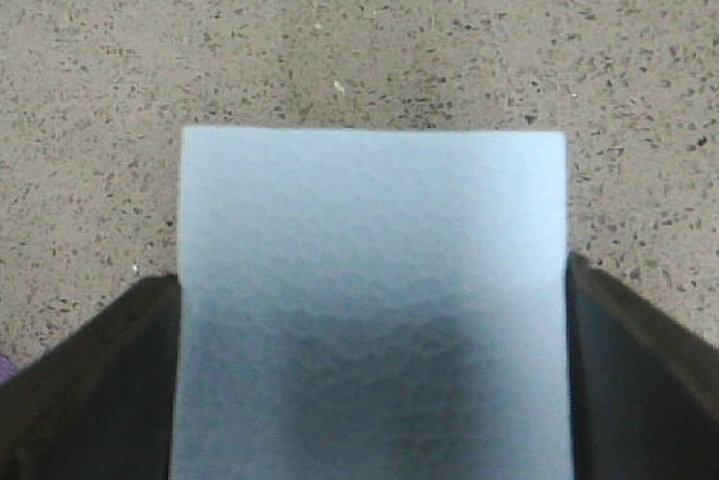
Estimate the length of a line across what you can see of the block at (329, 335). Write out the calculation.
True size ~ 5.5 cm
Edges: (182, 333), (565, 339)
Size in pixels = sqrt((565 - 182)**2 + (339 - 333)**2) = 383 px
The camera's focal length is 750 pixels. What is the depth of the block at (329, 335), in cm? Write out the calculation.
Distance from the camera = focal length * true size / size in pixels = 750 * 5.5 / 383 = 10.8 cm
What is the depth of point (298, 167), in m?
0.113
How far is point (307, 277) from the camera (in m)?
0.111
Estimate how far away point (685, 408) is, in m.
0.078
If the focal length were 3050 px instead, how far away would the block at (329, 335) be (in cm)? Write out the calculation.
Distance from the camera = focal length * true size / size in pixels = 3050 * 5.5 / 383 = 43.8 cm
